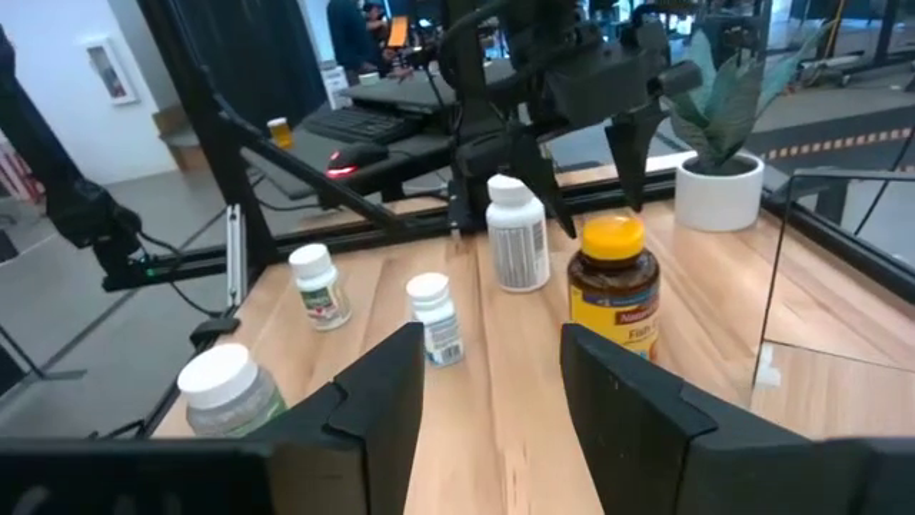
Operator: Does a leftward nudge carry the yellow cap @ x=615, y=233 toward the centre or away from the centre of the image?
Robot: Toward the centre
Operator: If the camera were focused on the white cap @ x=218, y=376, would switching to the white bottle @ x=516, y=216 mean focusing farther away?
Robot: Yes
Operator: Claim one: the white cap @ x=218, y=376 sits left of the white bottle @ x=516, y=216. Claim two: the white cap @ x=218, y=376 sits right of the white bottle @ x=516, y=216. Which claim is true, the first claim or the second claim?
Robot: The first claim
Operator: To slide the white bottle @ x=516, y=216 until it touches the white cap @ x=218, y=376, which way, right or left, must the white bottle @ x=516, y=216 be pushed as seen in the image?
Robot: Left
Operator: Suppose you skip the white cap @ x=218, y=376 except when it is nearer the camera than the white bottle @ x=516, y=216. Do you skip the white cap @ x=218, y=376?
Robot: No
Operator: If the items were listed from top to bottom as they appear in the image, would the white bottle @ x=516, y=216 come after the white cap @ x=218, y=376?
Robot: No
